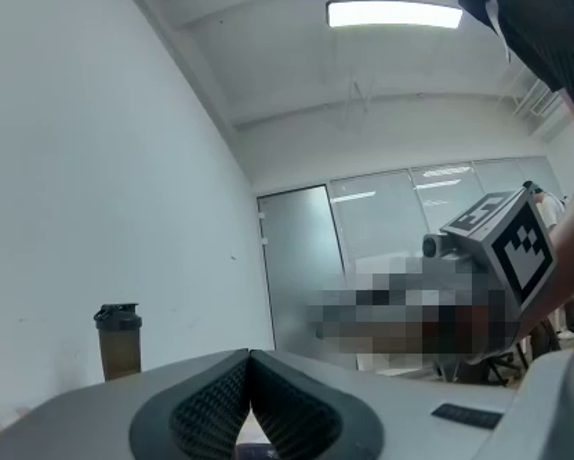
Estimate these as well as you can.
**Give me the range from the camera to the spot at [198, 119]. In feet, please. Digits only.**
4.3

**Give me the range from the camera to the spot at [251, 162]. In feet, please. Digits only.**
9.4

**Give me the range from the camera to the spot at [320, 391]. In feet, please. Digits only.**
0.2

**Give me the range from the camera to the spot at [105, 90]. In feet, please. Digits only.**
1.6

